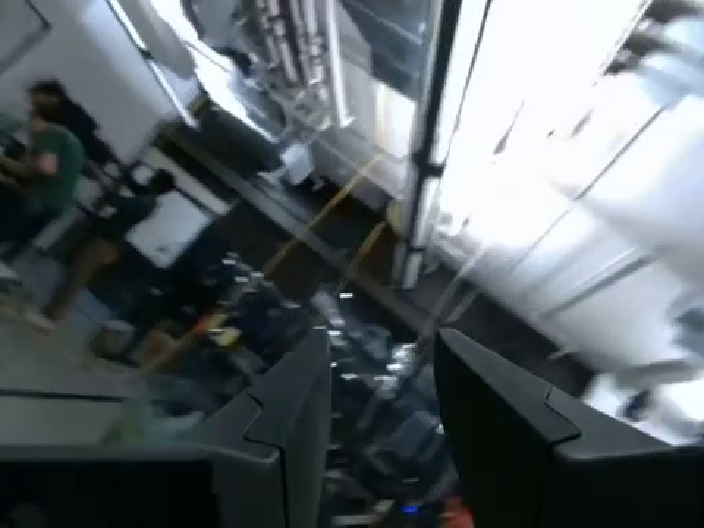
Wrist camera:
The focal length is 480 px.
How far into the scene is the surface at [140, 56], counting from the camera? A rough figure will do. Use a full sentence. The distance between the lens and the surface at [140, 56] is 4.5 m.
How far into the scene is the surface at [38, 257], counting from the camera? A rough figure will do. Use a full sentence. The distance between the lens and the surface at [38, 257] is 4.9 m.
How far into the scene is the surface at [0, 324], counting from the camera? A rough figure will do. Use a full sentence. The distance between the lens and the surface at [0, 324] is 3.6 m.
How far into the scene is the surface at [565, 345], counting from the camera? A rough figure will do. Use a full sentence. The distance between the lens and the surface at [565, 345] is 4.8 m.
